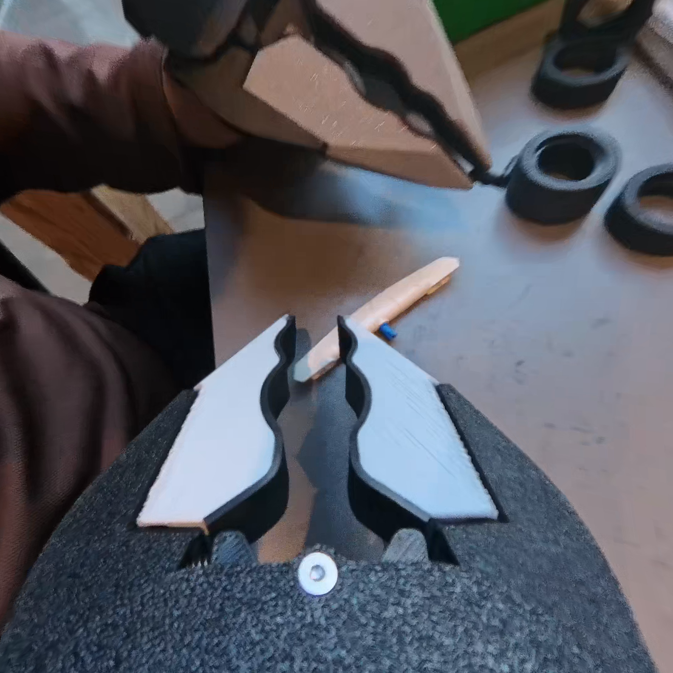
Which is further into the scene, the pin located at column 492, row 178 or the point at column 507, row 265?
Probably the point at column 507, row 265.
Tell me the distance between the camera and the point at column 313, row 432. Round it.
16 centimeters or so.
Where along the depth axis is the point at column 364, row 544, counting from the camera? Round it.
14 centimeters.
